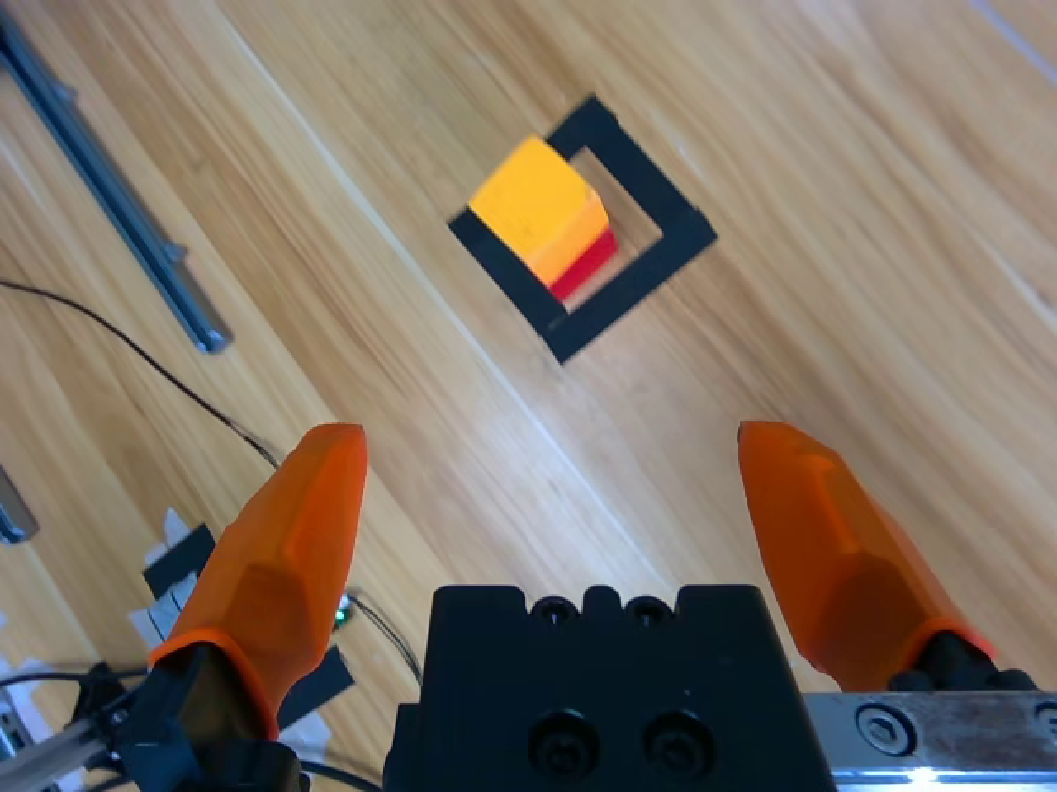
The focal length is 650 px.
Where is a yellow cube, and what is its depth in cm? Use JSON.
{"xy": [537, 205], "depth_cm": 26.2}
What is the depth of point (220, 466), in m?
0.39
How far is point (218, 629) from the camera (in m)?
0.09
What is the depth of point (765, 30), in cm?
31.8
